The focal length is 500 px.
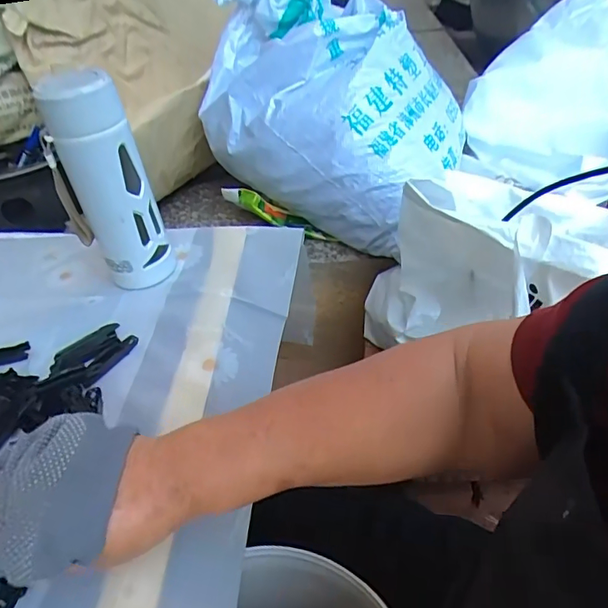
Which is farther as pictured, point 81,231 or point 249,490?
point 81,231

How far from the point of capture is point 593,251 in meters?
0.413

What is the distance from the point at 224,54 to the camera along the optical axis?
2.386ft

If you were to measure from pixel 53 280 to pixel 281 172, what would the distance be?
0.311 m

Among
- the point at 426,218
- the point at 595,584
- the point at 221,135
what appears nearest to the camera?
the point at 595,584

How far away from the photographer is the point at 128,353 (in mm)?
461

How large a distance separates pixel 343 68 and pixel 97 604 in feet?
2.042

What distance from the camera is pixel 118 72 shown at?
810 millimetres

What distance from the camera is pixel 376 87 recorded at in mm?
619

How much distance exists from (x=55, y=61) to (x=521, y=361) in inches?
29.37

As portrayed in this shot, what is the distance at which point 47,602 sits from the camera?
0.995 ft

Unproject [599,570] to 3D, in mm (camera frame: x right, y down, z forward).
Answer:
(108, 97, 181)

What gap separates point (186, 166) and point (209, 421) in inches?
25.03

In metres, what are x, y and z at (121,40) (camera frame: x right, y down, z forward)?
(-0.301, -0.434, 0.818)

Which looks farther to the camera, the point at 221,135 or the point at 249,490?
the point at 221,135

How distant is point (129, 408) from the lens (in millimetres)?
421

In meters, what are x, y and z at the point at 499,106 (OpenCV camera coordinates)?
(0.325, -0.329, 0.828)

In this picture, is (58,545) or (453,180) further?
(453,180)

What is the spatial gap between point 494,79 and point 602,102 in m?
0.291

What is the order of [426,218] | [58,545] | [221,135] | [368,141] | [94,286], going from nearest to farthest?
1. [58,545]
2. [426,218]
3. [94,286]
4. [368,141]
5. [221,135]

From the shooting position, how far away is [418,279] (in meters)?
0.562

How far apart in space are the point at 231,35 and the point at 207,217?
276mm

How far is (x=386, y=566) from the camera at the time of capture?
51.7 cm
